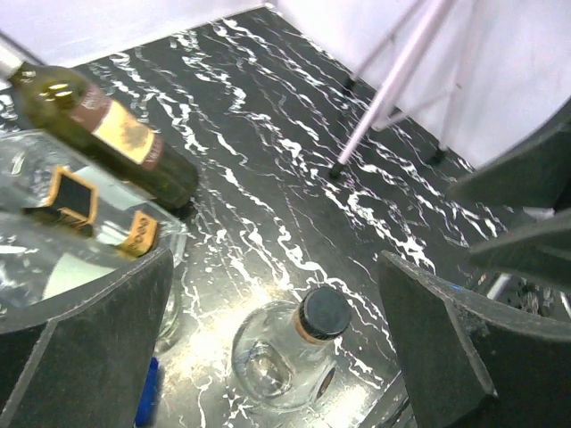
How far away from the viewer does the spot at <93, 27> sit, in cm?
58.9cm.

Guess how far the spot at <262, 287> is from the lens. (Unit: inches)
18.1in.

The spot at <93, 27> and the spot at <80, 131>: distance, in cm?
35.1cm.

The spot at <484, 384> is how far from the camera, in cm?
7.3cm.

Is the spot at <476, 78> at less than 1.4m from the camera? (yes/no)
Yes.

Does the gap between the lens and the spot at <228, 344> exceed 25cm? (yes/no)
Yes.

